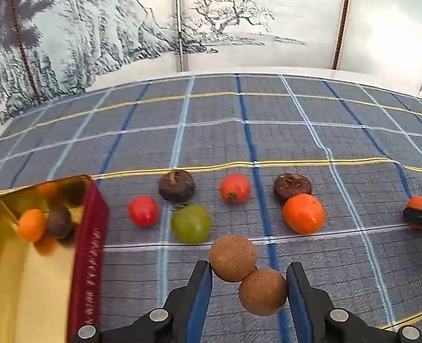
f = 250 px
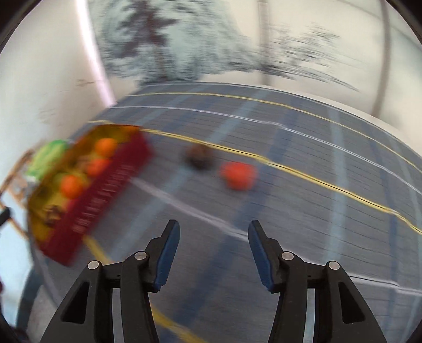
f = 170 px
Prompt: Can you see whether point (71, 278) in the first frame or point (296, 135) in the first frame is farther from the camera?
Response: Point (296, 135) in the first frame lies farther out.

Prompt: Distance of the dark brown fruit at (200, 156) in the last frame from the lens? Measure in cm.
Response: I'd say 21.3 cm.

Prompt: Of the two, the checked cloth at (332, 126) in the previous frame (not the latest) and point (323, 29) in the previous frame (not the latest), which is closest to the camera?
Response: Pretty sure it's the checked cloth at (332, 126) in the previous frame (not the latest).

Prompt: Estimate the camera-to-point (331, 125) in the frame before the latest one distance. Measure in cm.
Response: Looks like 37.5 cm.

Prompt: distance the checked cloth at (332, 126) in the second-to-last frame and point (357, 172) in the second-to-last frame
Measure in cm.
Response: roughly 11.7 cm

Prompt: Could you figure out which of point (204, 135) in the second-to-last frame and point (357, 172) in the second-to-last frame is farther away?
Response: The farther one is point (204, 135) in the second-to-last frame.

